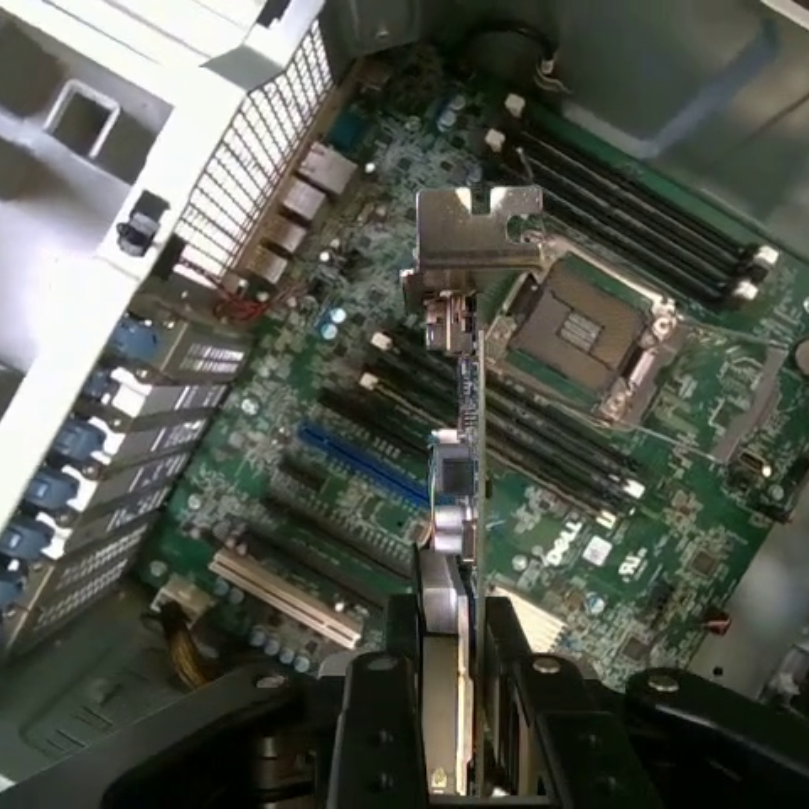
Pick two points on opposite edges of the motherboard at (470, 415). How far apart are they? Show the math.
Physical size ≈ 28.9 cm
Edge pixels: (264, 305), (748, 565)
Apparent size = √((748 - 264)² + (565 - 305)²) = 549 px
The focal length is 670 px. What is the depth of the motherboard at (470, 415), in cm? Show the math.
Distance from the camera = focal length · physical size / apparent size = 670 · 28.9 / 549 = 35.3 cm
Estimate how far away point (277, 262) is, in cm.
32.9
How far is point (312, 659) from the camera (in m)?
0.35
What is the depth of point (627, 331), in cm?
34.2
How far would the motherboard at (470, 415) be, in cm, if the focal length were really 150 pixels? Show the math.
Distance from the camera = focal length · physical size / apparent size = 150 · 28.9 / 549 = 7.9 cm
